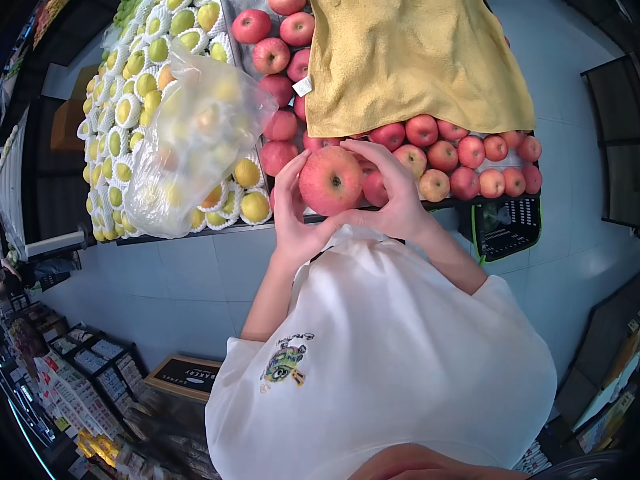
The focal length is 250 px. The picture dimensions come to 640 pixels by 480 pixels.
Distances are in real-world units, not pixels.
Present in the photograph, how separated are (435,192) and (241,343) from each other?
496mm

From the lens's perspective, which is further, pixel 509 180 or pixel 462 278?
pixel 509 180

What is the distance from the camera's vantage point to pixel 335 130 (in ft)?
1.59

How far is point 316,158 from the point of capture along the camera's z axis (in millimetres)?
282

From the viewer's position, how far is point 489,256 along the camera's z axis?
105.5 centimetres

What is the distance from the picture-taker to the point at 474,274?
35.0cm

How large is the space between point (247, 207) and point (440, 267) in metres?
0.42

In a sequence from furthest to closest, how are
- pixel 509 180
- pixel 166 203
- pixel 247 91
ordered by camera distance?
pixel 509 180
pixel 247 91
pixel 166 203

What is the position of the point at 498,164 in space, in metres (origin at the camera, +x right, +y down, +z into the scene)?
(0.483, -0.195, 0.513)

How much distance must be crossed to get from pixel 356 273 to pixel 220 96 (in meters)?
0.43

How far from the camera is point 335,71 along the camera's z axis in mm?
401

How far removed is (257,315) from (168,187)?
260 millimetres

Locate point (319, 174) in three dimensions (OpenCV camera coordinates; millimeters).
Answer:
(0, -75, 279)

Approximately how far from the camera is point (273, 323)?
39.4 centimetres

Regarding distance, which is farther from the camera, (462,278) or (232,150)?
(232,150)

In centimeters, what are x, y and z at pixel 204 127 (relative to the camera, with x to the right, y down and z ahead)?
(-24.5, -23.2, 43.7)

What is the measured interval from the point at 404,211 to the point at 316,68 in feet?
1.11

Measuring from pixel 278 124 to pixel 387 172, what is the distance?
300 mm

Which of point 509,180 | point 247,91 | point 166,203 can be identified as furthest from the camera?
point 509,180

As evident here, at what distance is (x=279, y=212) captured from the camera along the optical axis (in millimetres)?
312

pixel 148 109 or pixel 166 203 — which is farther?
pixel 148 109

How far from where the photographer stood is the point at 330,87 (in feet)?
1.39

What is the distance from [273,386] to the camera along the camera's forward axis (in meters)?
0.23
